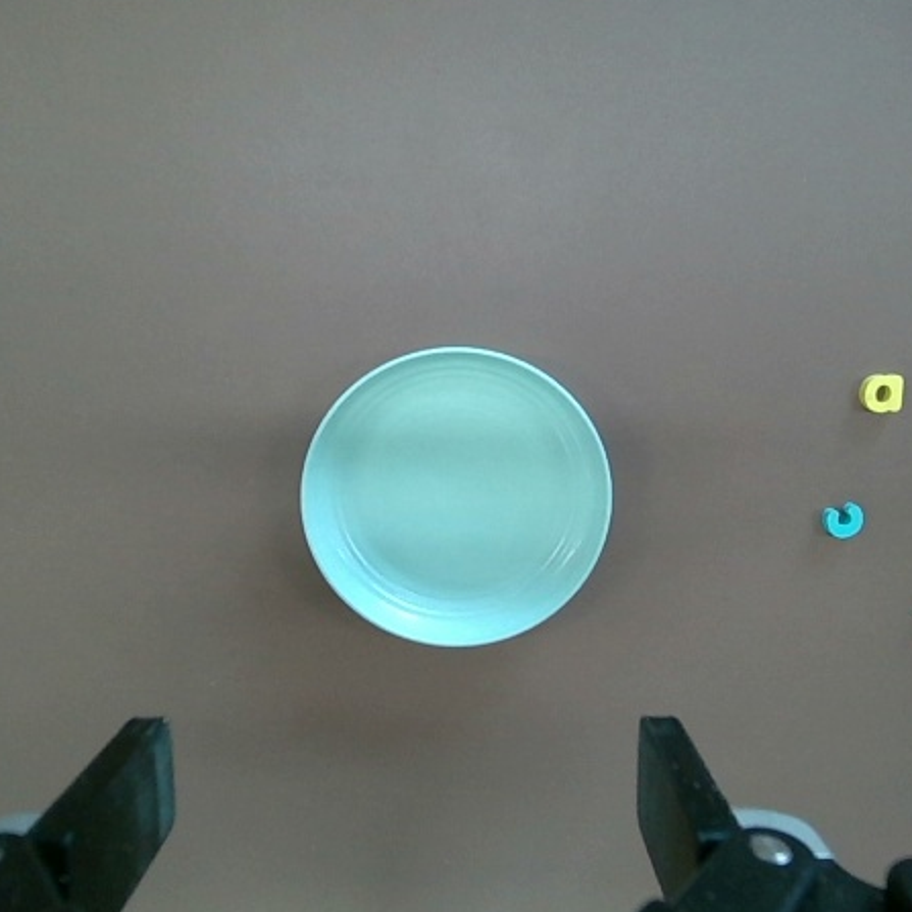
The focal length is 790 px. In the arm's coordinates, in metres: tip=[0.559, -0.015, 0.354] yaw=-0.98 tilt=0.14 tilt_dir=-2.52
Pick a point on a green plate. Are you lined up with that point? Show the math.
Green plate: pixel (458, 496)
Going straight down, the gripper lands at: (438, 409)
Gap right in the image ≈ 0.012 m
Gap up in the image ≈ -0.060 m
Image right, in the arm's axes = (cos(yaw), sin(yaw)) = (cos(-0.98), sin(-0.98)) = (0.557, -0.830)
Image up, in the arm's axes = (-sin(yaw), cos(yaw)) = (0.830, 0.557)
Move = gap right × image right + gap up × image up = 0.012 × (0.557, -0.830) + (-0.060) × (0.830, 0.557) = (-0.043, -0.043) m
Target = tip + move = (0.559, -0.015) + (-0.043, -0.043) = (0.516, -0.058) m
Distance to move = √((-0.043)² + (-0.043)²) = 0.061 m
Lined up (within 0.02 m)? 0.061 ≥ 0.02, so no
